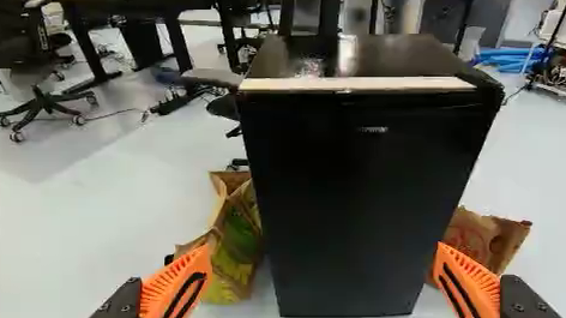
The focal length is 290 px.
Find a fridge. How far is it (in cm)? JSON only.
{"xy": [356, 250], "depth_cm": 74.2}
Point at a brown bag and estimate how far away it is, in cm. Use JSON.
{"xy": [488, 237], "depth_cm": 94.6}
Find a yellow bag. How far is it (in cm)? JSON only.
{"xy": [234, 250], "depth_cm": 103.5}
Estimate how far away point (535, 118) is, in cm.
206.3
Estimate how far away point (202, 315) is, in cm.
99.6
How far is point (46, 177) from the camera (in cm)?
160.8
